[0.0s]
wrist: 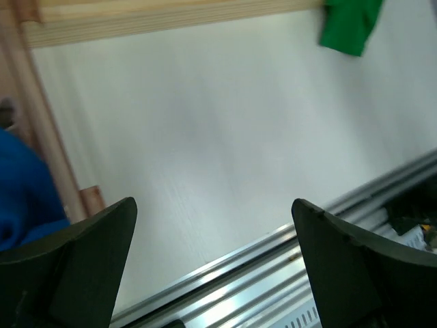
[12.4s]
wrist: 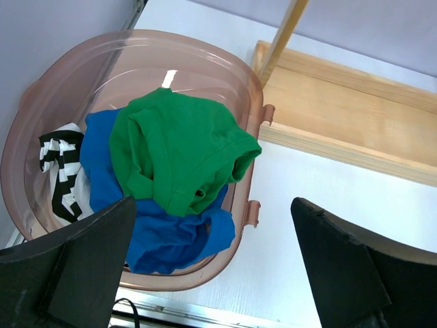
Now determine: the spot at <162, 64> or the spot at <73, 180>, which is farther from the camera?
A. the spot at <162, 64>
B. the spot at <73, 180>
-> A.
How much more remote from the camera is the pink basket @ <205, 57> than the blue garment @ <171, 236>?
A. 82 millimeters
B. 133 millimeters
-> B.
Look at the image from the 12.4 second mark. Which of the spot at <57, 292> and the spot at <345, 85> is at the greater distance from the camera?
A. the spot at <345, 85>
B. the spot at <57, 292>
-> A.
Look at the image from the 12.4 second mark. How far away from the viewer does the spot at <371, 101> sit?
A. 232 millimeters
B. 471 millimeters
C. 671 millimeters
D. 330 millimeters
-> C.
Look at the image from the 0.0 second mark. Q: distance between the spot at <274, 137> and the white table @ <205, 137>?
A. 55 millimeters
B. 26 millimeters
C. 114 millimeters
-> C.
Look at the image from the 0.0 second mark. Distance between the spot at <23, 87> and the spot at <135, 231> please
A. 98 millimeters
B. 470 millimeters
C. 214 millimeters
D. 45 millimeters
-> C.
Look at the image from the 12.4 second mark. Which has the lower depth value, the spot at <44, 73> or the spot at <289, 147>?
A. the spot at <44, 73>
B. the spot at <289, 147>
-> A.
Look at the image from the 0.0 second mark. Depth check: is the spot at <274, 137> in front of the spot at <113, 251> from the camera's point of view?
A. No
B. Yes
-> A.
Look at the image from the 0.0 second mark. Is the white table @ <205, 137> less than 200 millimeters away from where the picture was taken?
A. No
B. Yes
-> A.
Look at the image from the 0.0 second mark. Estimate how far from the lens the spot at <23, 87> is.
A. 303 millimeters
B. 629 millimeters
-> A.
